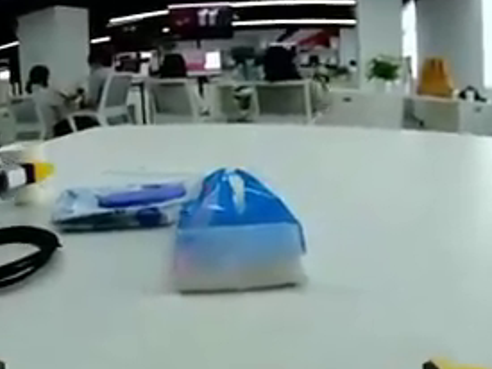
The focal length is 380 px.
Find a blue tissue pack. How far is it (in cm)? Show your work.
Position in the image: (240, 240)
Endpoints: (178, 230), (301, 230)
Size in the image = 301 − 178 = 123 px
Real size ≈ 9.6 cm
Depth = focal length × real size ÷ size in the image = 380 × 9.6 ÷ 123 = 29.7 cm
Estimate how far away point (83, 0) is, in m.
5.309
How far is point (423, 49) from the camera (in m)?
4.905
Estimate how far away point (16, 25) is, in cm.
505.9
